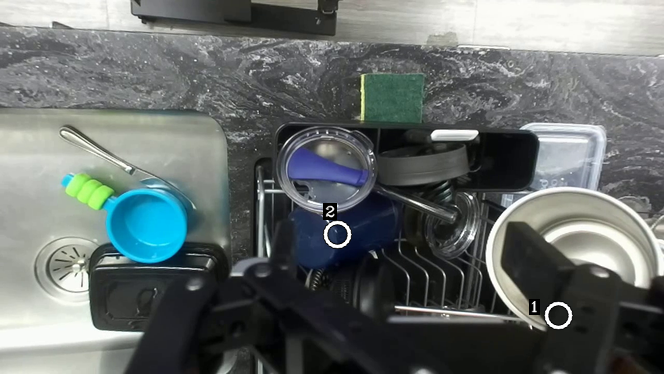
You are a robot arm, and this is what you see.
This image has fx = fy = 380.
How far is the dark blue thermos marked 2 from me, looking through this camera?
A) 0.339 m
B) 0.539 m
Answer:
A
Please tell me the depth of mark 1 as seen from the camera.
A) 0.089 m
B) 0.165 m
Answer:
A
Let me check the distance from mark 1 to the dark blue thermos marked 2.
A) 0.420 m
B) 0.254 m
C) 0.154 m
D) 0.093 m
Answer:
B
